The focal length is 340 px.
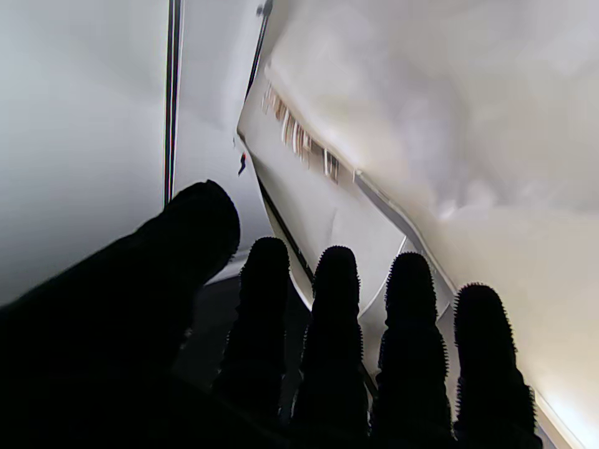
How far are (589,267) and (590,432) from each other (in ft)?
0.730

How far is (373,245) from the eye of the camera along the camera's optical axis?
0.688 m

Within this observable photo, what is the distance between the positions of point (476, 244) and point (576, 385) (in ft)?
0.724

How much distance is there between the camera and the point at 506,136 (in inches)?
19.12

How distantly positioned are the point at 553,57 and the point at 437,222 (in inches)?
10.52

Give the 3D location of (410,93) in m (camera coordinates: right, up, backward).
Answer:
(0.189, 0.224, -0.585)

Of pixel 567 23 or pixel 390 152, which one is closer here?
pixel 567 23

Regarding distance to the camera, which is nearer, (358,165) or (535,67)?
(535,67)

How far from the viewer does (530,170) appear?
0.468 metres

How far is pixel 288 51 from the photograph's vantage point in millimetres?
791

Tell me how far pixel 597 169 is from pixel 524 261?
0.143 metres

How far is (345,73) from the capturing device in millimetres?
686

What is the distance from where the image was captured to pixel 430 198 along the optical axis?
57.4 cm

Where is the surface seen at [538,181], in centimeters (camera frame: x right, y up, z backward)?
(32.1, 5.7, -46.3)

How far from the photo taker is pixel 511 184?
486 millimetres

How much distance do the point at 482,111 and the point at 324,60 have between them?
1.176ft

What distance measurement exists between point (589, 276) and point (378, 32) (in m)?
0.513

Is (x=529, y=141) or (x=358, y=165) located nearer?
(x=529, y=141)

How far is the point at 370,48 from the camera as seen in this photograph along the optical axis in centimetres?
64.3

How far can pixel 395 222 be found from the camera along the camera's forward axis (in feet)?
2.080

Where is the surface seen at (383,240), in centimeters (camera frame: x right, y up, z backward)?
(16.3, -3.1, -66.8)
